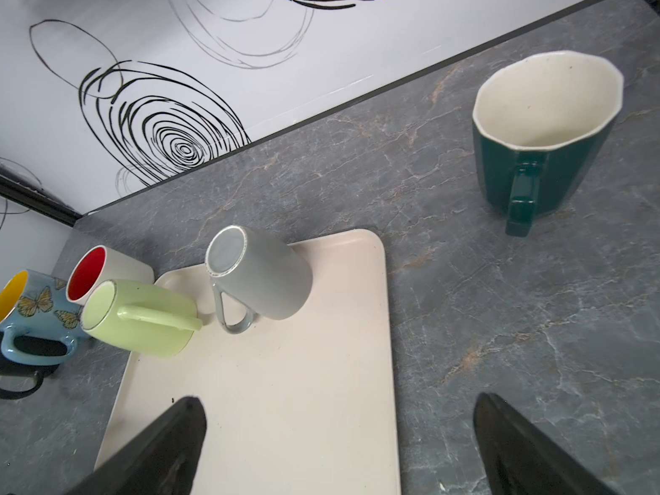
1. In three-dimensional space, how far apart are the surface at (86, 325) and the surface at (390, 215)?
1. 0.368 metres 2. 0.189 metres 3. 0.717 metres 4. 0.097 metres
1
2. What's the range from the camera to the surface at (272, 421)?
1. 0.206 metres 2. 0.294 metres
2
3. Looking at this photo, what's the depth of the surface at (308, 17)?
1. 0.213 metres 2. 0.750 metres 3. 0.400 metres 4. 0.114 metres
3
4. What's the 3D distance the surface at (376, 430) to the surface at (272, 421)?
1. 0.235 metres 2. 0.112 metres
2
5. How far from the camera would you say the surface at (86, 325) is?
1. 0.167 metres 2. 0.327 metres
2
